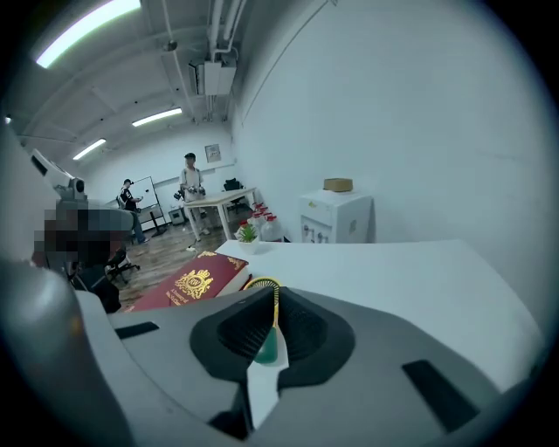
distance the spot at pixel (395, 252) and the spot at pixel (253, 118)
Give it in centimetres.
239.2 cm

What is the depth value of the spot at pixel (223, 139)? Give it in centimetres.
379.0 cm

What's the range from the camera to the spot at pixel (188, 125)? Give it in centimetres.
320.6 cm

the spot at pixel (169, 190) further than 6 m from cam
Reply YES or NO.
NO

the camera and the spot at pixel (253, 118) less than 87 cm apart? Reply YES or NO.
NO

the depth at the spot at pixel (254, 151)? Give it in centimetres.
211.5 cm

